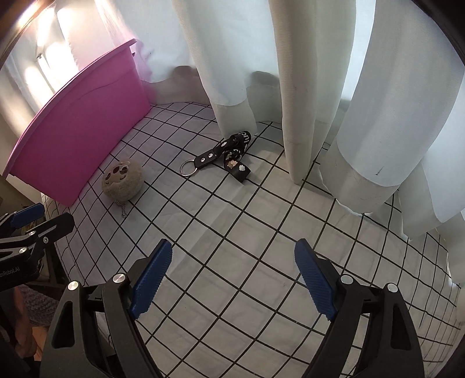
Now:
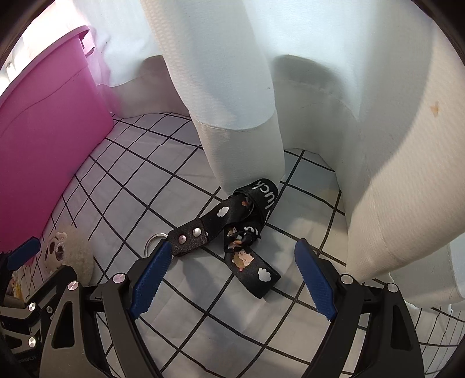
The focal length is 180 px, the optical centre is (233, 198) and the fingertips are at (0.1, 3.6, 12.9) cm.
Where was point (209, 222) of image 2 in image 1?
[216, 150]
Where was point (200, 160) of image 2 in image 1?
[213, 127]
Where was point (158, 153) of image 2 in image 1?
[187, 124]
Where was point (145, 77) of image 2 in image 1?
[176, 78]
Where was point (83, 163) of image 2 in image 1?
[128, 132]
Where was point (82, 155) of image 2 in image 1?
[128, 127]
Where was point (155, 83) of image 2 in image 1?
[183, 83]
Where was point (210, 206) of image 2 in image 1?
[217, 144]
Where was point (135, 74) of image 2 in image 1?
[169, 76]
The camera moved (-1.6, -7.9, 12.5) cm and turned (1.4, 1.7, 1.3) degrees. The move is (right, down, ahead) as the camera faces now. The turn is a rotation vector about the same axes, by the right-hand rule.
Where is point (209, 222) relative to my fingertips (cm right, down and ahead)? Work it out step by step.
Same point in image 1: (216, 150)
Lens distortion: small
With the camera's turn undone = (216, 150) rotated by (-1.4, -1.7, -1.3) degrees = (210, 155)
Shift in y = 155 − 222 = -67 px
Pixels from centre = 155 − 198 = -43 px
Depth = (focal length × move down − pixels from centre × move ahead) ÷ shift = (180 × (-7.9) − (-43) × 12.5) ÷ (-67) = (-1422 − (-537.5)) ÷ (-67) = -884.5 ÷ (-67) = 13.2 cm
Right of the camera = (x − centre x) × depth ÷ focal length = (209 − 233) × 13.2 ÷ 180 = -1.8 cm
Down from the camera = (y − centre y) × depth ÷ focal length = (222 − 198) × 13.2 ÷ 180 = 1.8 cm
From the fingertips = (right, down, depth) − fingertips = (-1.8, 1.8, 13.2) − (0.1, 3.6, 12.9) = (-1.9, -1.8, 0.3) cm
Between the fingers? maybe
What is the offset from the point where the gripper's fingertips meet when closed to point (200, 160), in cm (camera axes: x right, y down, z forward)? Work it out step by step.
Same point in image 1: (213, 127)
Lens distortion: too large to triangulate
Depth by eye ≈ 16.7 cm
Right of the camera ≈ -3.2 cm
Down from the camera ≈ -3.6 cm
From the fingertips = (right, down, depth) − fingertips = (-3.2, -3.6, 16.7) − (0.1, 3.6, 12.9) = (-3.3, -7.2, 3.8) cm
Between the fingers? no
